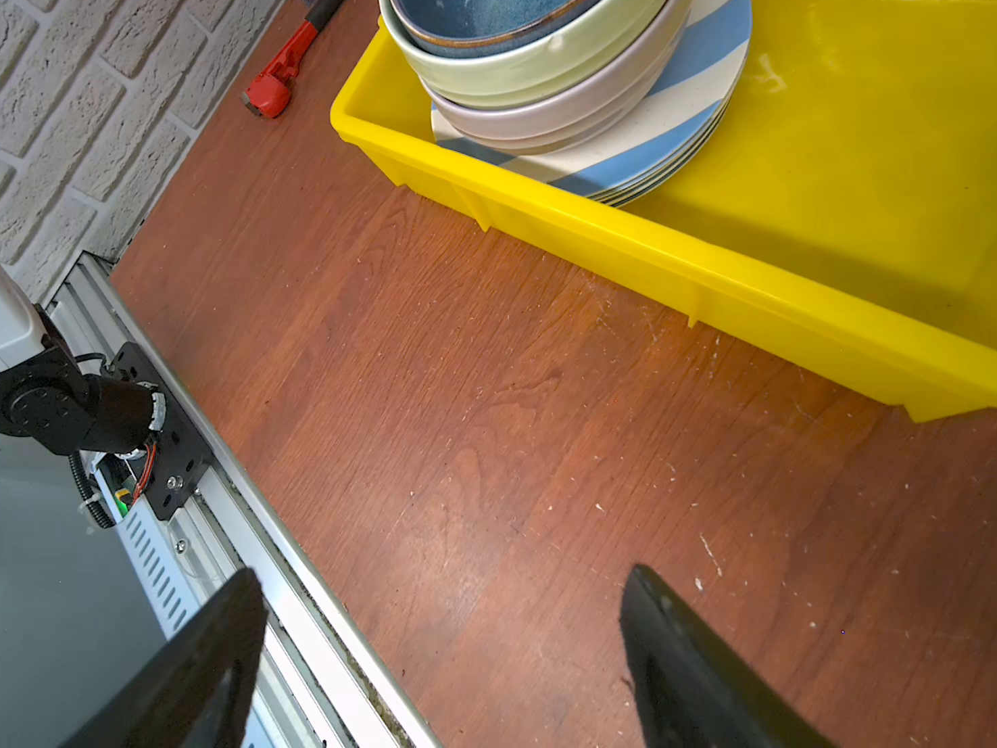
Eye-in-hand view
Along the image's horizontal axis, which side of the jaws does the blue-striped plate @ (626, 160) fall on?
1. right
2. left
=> 1. right
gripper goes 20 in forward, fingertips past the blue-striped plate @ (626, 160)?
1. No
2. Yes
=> 2. Yes
